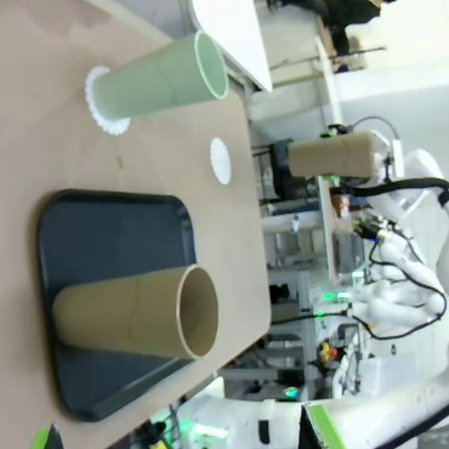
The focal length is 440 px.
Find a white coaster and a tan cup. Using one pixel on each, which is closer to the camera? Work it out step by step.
White coaster: pixel (220, 153), depth ~ 89.1 cm
Tan cup: pixel (160, 313), depth ~ 36.5 cm
Compare the depths: 36.5 < 89.1
Answer: tan cup
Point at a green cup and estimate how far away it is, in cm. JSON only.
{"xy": [185, 74], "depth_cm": 46.9}
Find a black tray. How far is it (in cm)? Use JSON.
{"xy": [95, 234], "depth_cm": 52.6}
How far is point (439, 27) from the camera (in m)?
3.234
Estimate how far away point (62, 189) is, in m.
0.485
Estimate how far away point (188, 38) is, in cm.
46.6
